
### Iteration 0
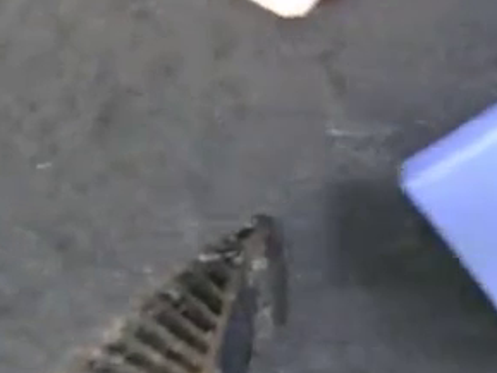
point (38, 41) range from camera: 12 cm.

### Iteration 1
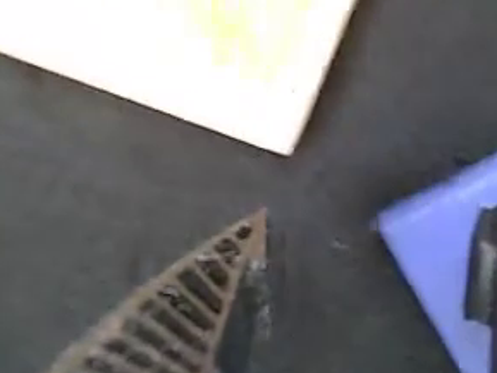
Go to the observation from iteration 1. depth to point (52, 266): 15 cm.
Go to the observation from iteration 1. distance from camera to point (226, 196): 14 cm.

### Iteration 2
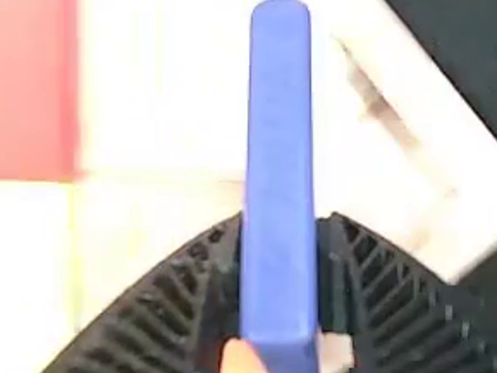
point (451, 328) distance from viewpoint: 10 cm.
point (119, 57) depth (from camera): 14 cm.
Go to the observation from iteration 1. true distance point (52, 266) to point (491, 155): 8 cm.

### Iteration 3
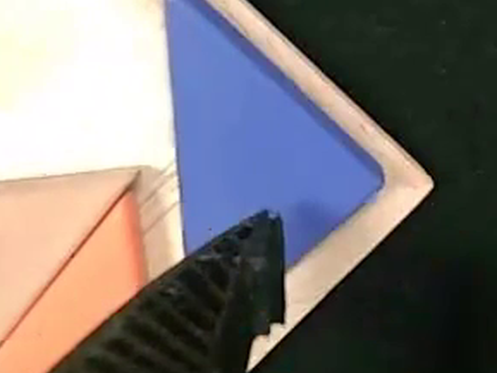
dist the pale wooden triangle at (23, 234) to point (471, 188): 8 cm.
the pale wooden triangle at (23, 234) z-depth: 15 cm.

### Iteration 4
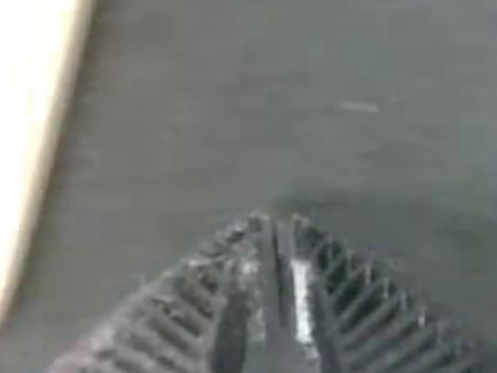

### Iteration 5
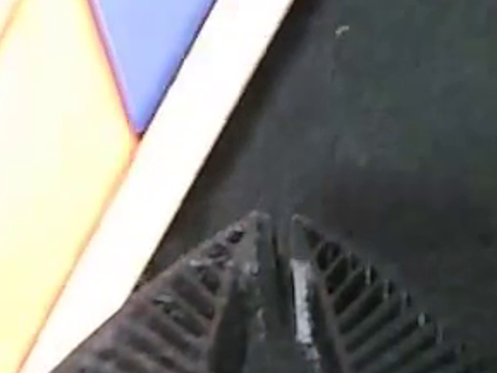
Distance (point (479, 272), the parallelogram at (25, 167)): 8 cm.
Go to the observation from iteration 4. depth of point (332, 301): 10 cm.
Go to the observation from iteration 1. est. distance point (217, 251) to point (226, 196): 3 cm.
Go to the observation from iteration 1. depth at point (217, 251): 12 cm.
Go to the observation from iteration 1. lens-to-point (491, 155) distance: 14 cm.
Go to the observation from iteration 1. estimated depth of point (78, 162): 14 cm.
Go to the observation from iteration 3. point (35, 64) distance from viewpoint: 14 cm.
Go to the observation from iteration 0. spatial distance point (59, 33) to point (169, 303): 5 cm.
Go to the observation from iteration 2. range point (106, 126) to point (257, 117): 4 cm.
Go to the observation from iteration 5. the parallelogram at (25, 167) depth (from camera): 13 cm.
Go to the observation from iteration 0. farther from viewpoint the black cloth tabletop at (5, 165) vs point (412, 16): The black cloth tabletop at (5, 165).
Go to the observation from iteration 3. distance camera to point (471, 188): 15 cm.
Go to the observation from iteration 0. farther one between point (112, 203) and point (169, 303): Point (112, 203).
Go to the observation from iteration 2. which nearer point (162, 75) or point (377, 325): Point (377, 325).
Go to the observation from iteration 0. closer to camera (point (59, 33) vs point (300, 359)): Point (59, 33).
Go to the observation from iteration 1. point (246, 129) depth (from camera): 14 cm.
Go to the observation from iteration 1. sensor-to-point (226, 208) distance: 14 cm.
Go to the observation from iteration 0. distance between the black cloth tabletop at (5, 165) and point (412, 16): 7 cm.
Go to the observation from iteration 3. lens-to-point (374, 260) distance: 15 cm.
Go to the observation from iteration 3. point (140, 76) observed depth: 14 cm.
